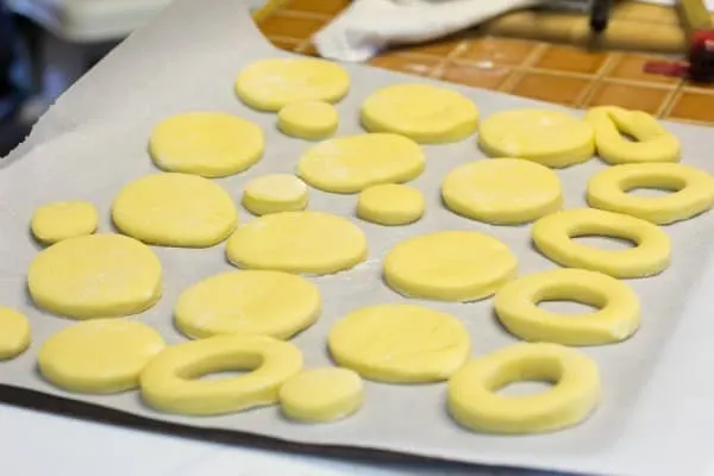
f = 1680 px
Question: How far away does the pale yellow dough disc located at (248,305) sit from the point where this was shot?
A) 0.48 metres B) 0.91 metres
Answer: B

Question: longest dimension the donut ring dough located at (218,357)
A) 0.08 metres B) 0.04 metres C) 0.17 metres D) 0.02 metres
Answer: A

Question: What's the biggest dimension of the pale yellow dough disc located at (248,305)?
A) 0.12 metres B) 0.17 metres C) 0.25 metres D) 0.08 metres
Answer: D

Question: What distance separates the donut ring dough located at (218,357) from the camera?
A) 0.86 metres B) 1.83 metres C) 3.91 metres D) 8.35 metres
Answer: A

